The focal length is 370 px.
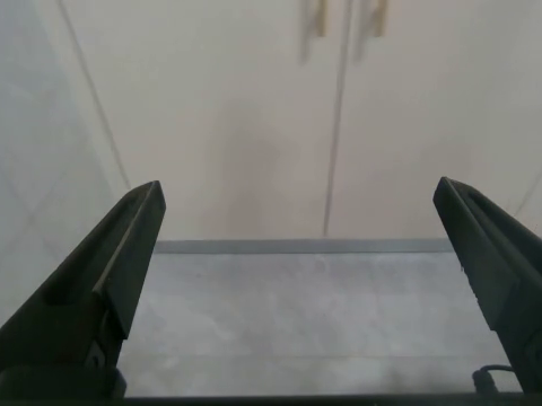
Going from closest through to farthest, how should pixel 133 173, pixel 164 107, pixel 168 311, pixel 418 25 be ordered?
pixel 418 25 → pixel 164 107 → pixel 133 173 → pixel 168 311

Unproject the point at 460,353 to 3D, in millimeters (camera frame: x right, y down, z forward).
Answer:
(394, 314, 739)

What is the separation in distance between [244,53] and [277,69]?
5.5 cm

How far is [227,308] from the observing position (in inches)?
32.95

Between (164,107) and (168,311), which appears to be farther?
(168,311)

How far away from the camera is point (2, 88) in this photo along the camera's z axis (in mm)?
486

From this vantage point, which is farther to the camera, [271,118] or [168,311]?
[168,311]

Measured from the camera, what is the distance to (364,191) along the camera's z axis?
2.399 feet

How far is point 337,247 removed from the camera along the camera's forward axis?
0.94m

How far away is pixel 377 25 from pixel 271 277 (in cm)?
60.0

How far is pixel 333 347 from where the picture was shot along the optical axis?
0.76m

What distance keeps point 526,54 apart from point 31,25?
29.08 inches

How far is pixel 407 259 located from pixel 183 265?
1.884ft

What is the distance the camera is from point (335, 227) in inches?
31.67

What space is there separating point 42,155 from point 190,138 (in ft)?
0.76

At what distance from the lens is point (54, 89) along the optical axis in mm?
576

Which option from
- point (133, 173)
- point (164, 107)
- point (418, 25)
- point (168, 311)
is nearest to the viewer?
point (418, 25)

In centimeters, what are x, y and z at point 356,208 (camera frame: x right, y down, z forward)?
(18.0, 1.1, 76.3)

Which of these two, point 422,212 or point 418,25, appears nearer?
point 418,25

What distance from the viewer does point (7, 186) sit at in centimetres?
49.1

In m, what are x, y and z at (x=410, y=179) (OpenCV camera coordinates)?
(0.275, -0.045, 0.709)

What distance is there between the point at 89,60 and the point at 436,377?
846mm

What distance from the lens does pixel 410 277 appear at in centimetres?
88.3
